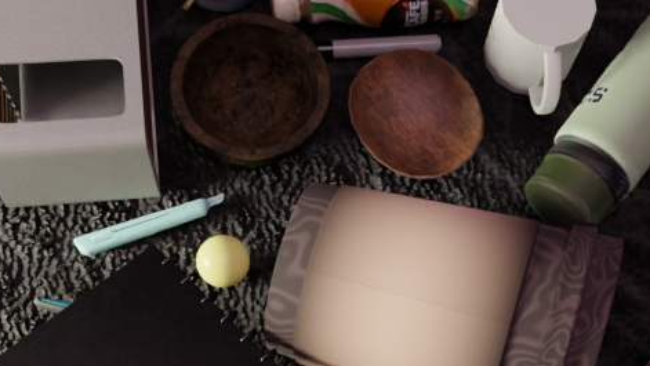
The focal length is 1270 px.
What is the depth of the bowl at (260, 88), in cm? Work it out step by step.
Edges: (169, 88), (330, 88)
Real size across the view ≈ 12.6 cm
Size in the image = 330 - 169 = 161 px
Distance = focal length * real size / size in the image = 1270 * 12.6 / 161 = 99.4 cm
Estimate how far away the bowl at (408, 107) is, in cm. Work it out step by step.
Edges: (348, 114), (482, 114)
Real size across the view ≈ 10.8 cm
Size in the image = 482 - 348 = 134 px
Distance = focal length * real size / size in the image = 1270 * 10.8 / 134 = 102.4 cm
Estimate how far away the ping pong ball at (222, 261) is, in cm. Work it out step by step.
Edges: (194, 261), (250, 261)
Real size across the view ≈ 4.3 cm
Size in the image = 250 - 194 = 56 px
Distance = focal length * real size / size in the image = 1270 * 4.3 / 56 = 97.5 cm
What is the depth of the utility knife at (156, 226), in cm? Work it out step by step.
Edges: (74, 248), (224, 201)
Real size across the view ≈ 12.1 cm
Size in the image = sqrt((224 - 74)^2 + (248 - 201)^2) = 157 px
Distance = focal length * real size / size in the image = 1270 * 12.1 / 157 = 97.9 cm
